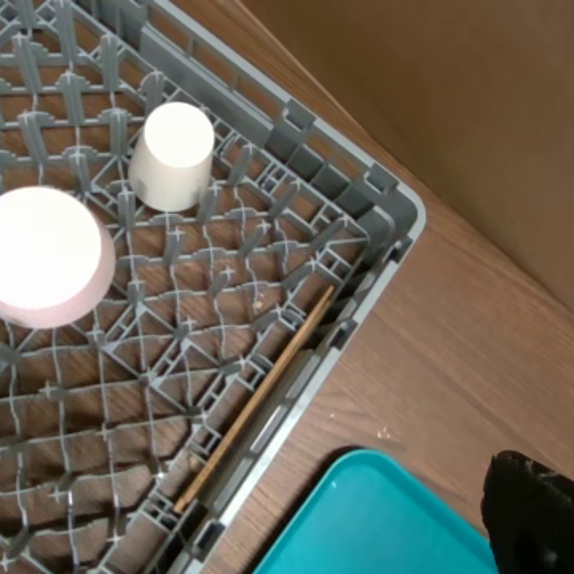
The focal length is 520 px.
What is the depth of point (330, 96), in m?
0.60
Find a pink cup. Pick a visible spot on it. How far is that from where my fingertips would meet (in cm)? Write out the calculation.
Where the fingertips would meet: at (233, 472), depth ≈ 9.5 cm
Pink cup: at (40, 244), depth ≈ 40.0 cm
Forward = object depth - fingertip depth = 40.0 - 9.5 = 30.5 cm
Right of the fingertips ≈ -15.2 cm
Down from the fingertips ≈ -6.8 cm
Total distance = sqrt(forward^2 + right^2 + down^2) = sqrt(30.5^2 + (-15.2)^2 + (-6.8)^2) = 34.7 cm
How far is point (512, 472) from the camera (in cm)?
8.7
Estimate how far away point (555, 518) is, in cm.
7.5
